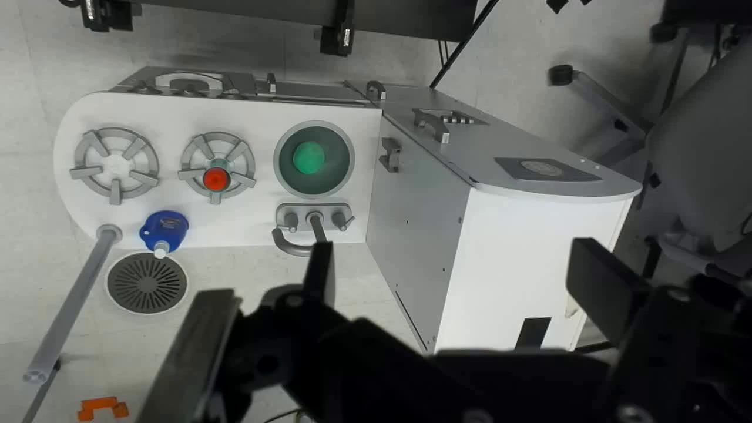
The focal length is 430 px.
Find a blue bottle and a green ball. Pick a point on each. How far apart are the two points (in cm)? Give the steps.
Blue bottle: pixel (163, 231), depth ~ 79.8 cm
Green ball: pixel (309, 157), depth ~ 86.0 cm
Gap in the image plane ~ 29.8 cm
Depth gap = 86.0 - 79.8 = 6.2 cm
Straight-line distance = sqrt(gap in the image plane**2 + depth gap**2) = sqrt(29.8**2 + 6.2**2) = 30.4 cm
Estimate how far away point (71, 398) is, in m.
1.541
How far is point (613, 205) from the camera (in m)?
0.583
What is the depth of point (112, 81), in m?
1.097
